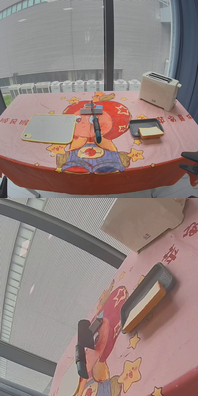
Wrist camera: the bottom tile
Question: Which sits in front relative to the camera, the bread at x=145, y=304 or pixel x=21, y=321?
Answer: the bread at x=145, y=304

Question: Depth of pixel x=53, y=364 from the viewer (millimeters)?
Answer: 1682mm

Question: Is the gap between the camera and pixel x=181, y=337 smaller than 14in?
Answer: yes

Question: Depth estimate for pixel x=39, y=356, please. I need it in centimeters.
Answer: 166.9cm

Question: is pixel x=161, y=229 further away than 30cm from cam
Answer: yes

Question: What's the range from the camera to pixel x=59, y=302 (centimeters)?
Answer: 126.5cm

